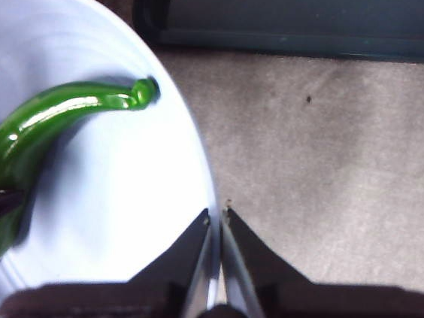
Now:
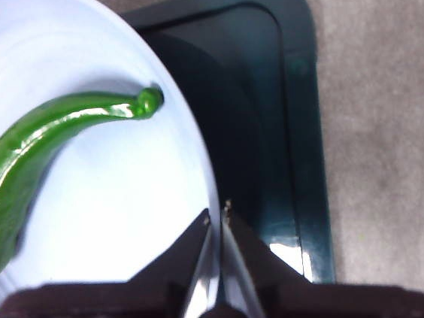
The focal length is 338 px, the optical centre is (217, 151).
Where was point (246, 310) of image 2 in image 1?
on the gripper
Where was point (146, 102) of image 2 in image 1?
moved
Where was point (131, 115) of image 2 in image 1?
moved
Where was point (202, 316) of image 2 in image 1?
on the gripper
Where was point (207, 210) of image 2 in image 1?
on the gripper
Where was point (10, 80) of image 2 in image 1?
out of view
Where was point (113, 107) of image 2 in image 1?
moved
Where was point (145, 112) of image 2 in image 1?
moved
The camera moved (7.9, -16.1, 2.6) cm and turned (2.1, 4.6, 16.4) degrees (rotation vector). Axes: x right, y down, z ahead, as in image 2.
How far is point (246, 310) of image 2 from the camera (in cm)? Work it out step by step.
Same point in image 1: it moves with the camera, so can't triangulate
Depth ≈ 8.4 cm
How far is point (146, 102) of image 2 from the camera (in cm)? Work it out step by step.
Same point in image 1: it moved, so can't triangulate
Depth ≈ 14.5 cm
